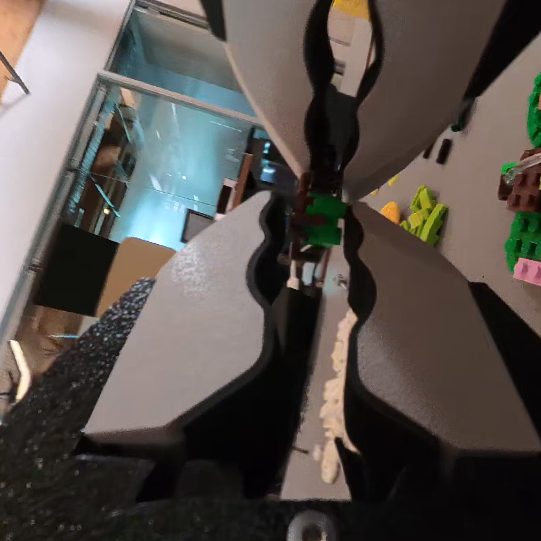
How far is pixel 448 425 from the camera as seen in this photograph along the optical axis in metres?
0.065

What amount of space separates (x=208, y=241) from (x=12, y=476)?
0.194 ft

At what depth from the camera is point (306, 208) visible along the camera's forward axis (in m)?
0.124

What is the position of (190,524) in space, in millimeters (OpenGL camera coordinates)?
(-9, -29, -54)

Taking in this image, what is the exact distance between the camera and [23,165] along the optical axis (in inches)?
152.34

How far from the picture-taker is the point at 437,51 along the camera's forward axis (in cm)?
8.9

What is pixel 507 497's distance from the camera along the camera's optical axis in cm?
5.7

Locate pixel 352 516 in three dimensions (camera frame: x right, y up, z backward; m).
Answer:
(0.010, -0.029, -0.053)

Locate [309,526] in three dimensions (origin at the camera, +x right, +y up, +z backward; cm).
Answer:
(0.5, -3.0, -5.4)

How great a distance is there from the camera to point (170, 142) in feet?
13.843

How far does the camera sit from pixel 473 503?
0.193 ft

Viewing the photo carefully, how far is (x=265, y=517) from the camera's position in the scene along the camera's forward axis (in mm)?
54

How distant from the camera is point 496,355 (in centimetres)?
7.5
